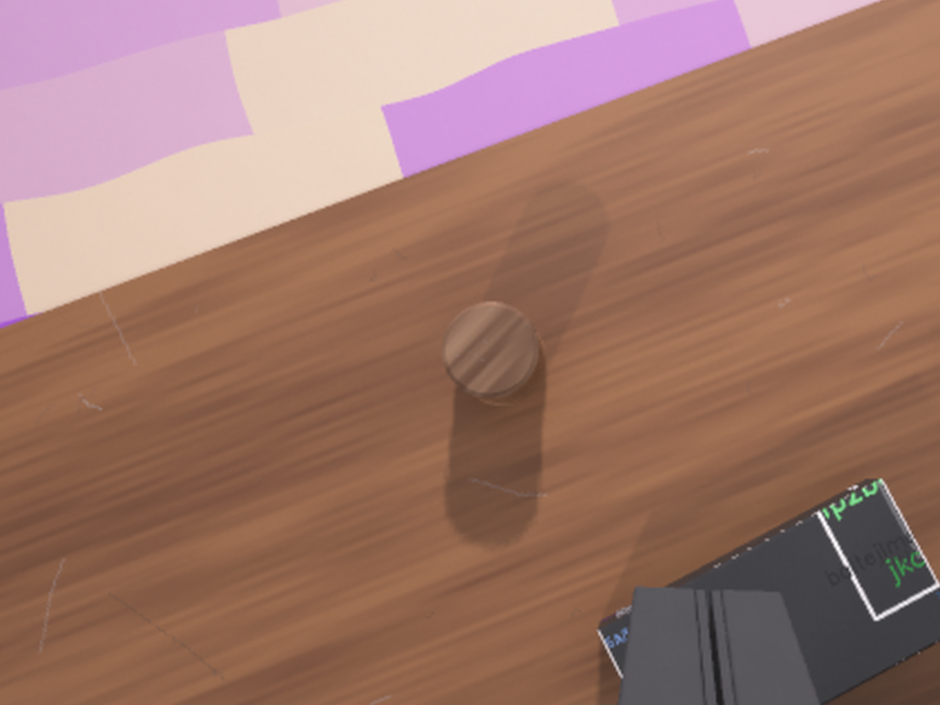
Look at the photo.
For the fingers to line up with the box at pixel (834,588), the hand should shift 1.7 in right.
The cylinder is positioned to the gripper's left.
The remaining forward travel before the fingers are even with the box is 6.0 in.
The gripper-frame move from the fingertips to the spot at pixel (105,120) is 6.2 in left, 0.9 in up and 9.0 in forward.
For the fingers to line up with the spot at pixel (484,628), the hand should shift 1.9 in left.
